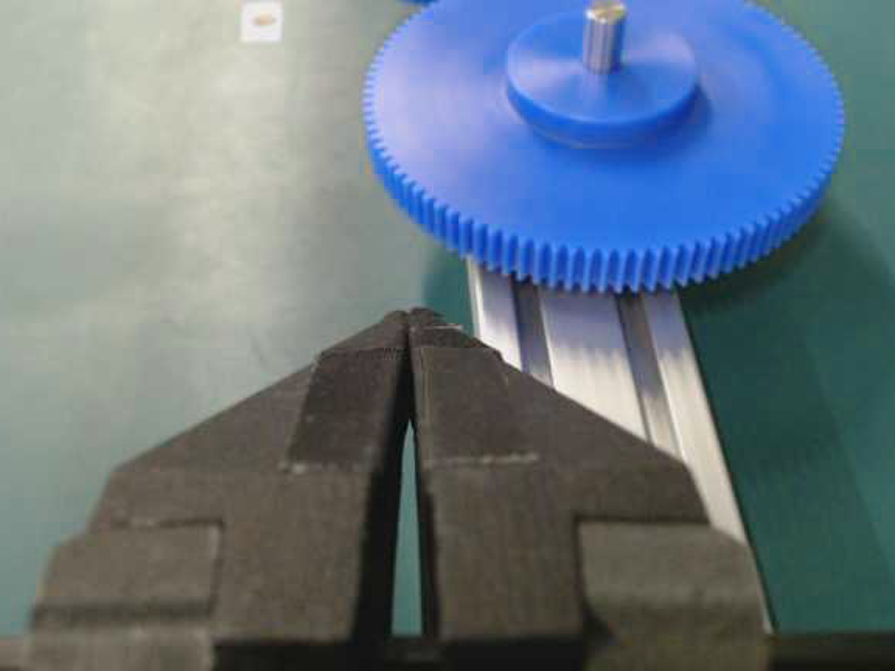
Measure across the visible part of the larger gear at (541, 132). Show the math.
Physical size: about 14.7 cm
Edge pixels: (369, 141), (842, 118)
Apparent size = sqrt((842 - 369)^2 + (141 - 118)^2) = 474 px
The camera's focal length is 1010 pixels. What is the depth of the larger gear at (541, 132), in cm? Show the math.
Distance = focal length * physical size / apparent size = 1010 * 14.7 / 474 = 31.3 cm
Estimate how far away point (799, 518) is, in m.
0.28
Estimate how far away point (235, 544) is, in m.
0.08
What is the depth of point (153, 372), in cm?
32.3
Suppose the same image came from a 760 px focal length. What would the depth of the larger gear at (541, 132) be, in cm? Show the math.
Distance = focal length * physical size / apparent size = 760 * 14.7 / 474 = 23.6 cm
